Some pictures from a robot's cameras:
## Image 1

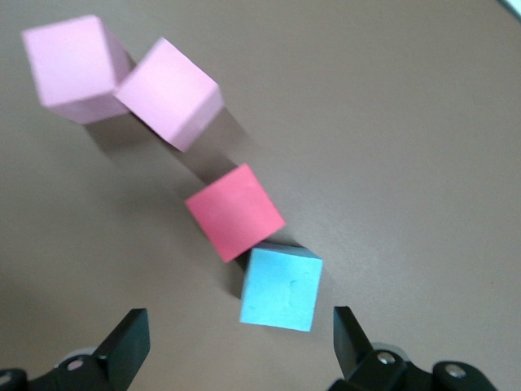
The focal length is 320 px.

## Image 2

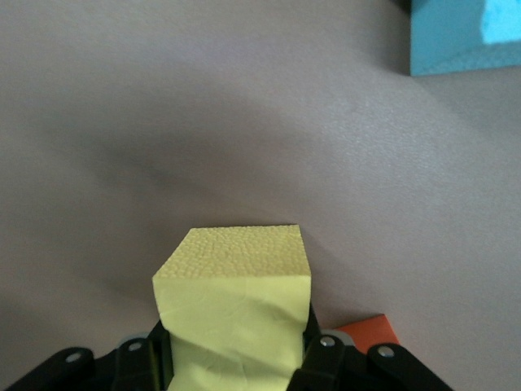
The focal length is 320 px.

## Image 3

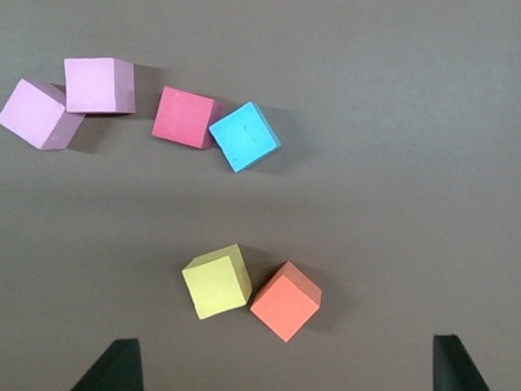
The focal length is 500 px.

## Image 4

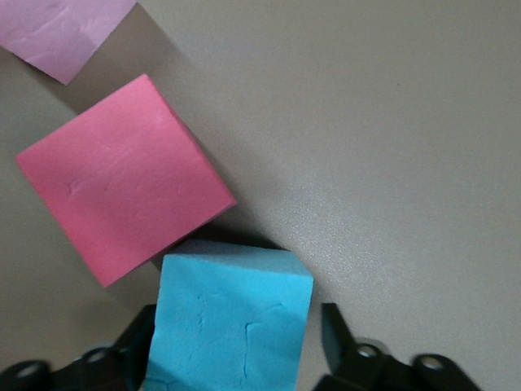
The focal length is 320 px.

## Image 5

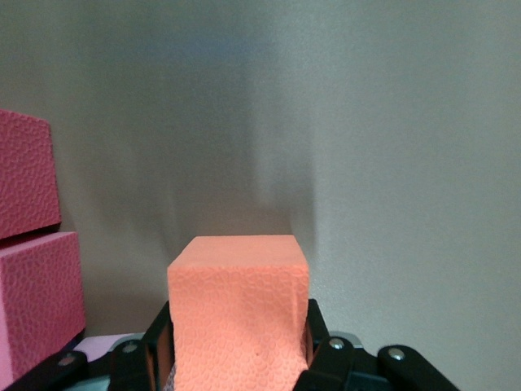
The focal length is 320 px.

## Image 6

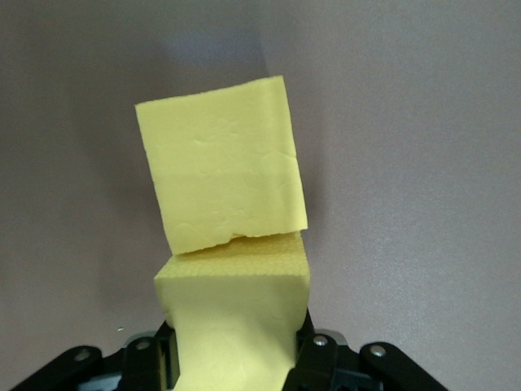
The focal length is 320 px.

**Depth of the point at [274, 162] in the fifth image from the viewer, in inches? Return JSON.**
{"estimate_in": 7.5}

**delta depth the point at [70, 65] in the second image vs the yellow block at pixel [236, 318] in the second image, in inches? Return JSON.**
{"estimate_in": 1.7}

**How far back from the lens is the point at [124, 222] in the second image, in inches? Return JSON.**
{"estimate_in": 7.1}

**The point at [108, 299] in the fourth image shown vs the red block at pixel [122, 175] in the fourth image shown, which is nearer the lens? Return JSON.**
{"estimate": "red block at pixel [122, 175] in the fourth image shown"}

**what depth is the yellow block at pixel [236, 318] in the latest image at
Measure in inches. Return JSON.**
{"estimate_in": 4.9}

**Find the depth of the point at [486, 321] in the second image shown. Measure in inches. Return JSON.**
{"estimate_in": 7.0}

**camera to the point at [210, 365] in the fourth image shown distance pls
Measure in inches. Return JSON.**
{"estimate_in": 4.6}

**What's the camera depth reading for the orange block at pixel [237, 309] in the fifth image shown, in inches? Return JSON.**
{"estimate_in": 5.0}

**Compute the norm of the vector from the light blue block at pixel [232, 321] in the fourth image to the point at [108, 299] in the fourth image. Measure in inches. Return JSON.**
{"estimate_in": 3.7}

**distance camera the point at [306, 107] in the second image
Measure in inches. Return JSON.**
{"estimate_in": 6.3}

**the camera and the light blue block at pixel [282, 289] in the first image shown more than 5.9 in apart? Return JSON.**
{"estimate": true}

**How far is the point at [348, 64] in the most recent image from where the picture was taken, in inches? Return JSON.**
{"estimate_in": 6.8}

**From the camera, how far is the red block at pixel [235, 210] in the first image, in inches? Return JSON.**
{"estimate_in": 10.0}

